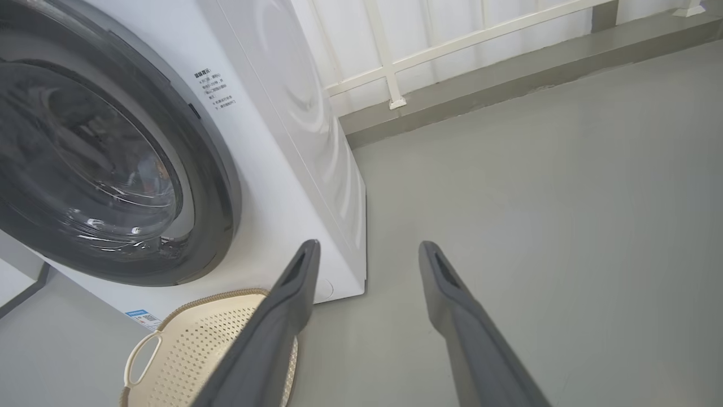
> So how far away from us is the white railing at (452, 48) in this picture?
1.038 metres.
> So how far away from us is the white washing machine at (294, 141) in this picture?
0.417 metres.
> So how far away from us is the cream basket at (197, 344) in this picture?
0.588 metres.
